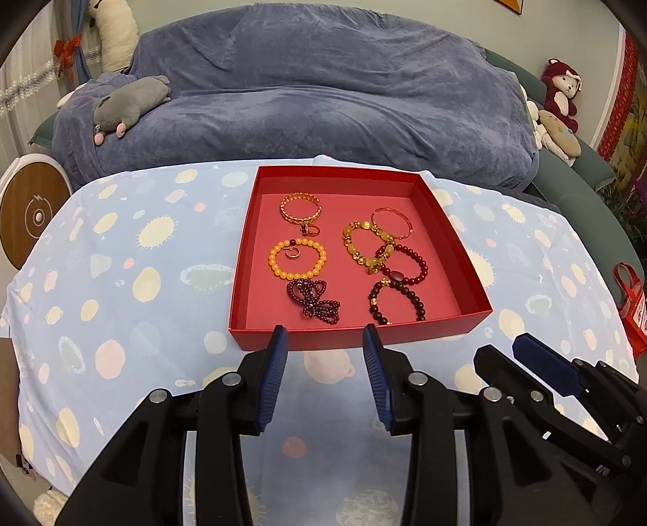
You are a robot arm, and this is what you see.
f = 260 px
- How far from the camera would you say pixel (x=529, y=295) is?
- Around 0.281 m
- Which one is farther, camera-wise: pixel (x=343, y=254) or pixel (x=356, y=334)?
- Pixel (x=343, y=254)
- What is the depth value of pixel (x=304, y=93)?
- Around 0.863 m
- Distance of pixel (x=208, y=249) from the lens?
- Around 0.293 m
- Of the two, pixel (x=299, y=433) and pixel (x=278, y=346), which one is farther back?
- Pixel (x=299, y=433)
